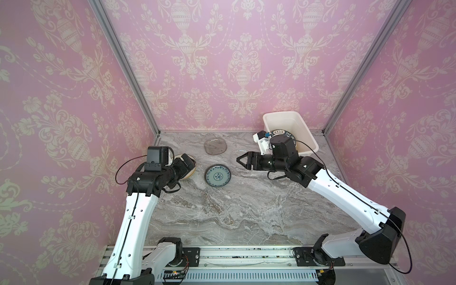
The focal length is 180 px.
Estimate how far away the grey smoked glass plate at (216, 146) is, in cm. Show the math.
Edge pixels: (204, 146), (227, 146)
Real size ≈ 15.4 cm
Size in pixels = 227 − 204 = 23 px
Distance from the camera = focal length × real size ÷ size in pixels = 180 × 15.4 ÷ 23 = 120.5 cm
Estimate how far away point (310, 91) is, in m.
1.036
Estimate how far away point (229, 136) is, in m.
1.215
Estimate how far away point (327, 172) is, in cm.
49.8
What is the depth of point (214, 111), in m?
1.151
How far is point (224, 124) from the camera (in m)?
1.230
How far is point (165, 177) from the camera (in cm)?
52.0
